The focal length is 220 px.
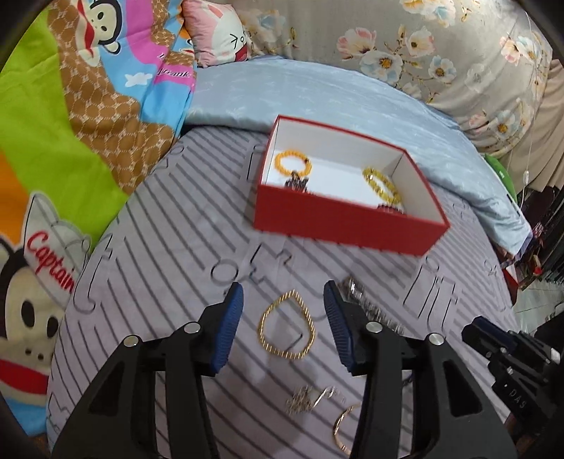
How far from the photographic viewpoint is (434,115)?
0.834 metres

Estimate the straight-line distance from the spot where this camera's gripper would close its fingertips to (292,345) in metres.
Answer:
0.074

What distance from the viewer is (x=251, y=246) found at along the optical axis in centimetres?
22.2

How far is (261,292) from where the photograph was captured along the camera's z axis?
193 mm

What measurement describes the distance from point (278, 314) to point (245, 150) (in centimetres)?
26.0

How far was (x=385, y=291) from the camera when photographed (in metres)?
0.212

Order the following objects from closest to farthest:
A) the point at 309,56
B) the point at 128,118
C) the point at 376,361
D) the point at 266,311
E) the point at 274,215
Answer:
the point at 376,361 → the point at 266,311 → the point at 274,215 → the point at 128,118 → the point at 309,56

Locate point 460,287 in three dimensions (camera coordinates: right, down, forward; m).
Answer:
(0.259, 0.084, 0.227)

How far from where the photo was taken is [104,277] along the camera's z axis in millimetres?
164

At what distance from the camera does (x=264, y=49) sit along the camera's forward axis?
0.811 m

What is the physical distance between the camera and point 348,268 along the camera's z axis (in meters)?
0.224

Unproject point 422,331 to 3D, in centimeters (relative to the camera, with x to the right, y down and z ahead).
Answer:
(15.7, 11.4, 18.5)

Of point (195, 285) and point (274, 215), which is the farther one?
point (274, 215)

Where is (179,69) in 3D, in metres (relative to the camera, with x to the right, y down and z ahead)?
(-0.263, -0.412, 0.399)

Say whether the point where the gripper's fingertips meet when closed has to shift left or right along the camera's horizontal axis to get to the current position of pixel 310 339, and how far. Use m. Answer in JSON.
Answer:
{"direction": "right", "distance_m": 0.025}

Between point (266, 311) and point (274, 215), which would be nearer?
point (266, 311)

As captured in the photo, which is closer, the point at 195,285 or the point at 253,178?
the point at 195,285

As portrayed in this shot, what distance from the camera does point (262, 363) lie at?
0.500ft

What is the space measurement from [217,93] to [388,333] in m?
0.525

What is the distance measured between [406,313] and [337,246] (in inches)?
4.42

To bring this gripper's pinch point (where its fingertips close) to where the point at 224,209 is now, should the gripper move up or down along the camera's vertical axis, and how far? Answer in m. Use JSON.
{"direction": "up", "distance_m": 0.057}

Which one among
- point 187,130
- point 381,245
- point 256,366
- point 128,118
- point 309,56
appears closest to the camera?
point 256,366

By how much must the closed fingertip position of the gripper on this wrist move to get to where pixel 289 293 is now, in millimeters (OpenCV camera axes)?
(7, 25, 66)

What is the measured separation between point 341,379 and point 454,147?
2.916 ft

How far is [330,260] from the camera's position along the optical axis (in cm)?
22.7

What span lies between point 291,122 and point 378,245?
223mm

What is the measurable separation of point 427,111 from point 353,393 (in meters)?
1.260
